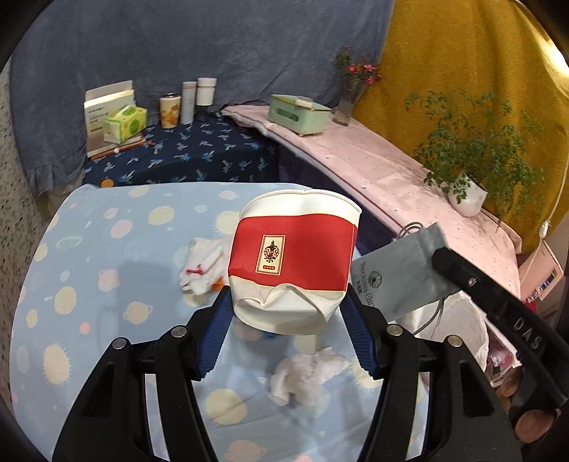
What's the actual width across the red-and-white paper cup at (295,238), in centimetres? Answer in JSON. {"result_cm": 7.0}
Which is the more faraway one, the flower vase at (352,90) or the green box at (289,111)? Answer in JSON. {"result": "flower vase"}
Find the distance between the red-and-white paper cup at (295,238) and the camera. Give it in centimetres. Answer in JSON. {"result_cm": 13.0}
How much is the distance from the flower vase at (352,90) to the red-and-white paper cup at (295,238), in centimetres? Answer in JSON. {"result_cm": 113.7}
